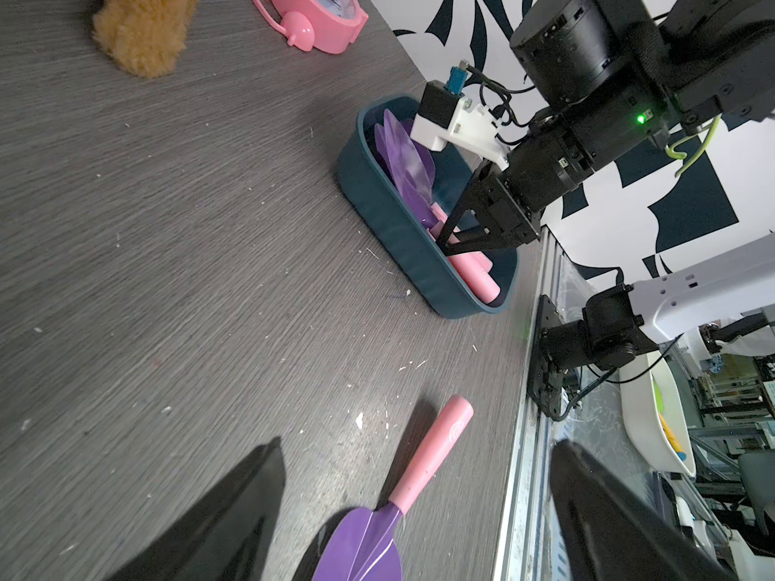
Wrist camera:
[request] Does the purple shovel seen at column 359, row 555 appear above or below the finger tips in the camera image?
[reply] below
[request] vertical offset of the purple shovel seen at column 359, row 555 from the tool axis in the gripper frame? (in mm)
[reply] 174 millimeters down
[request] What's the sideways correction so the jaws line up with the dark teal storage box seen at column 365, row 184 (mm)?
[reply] 43 millimeters left
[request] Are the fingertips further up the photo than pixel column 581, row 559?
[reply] yes
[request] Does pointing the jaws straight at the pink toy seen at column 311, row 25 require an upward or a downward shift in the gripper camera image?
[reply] up
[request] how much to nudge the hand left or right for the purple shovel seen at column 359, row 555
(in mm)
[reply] 36 millimeters left
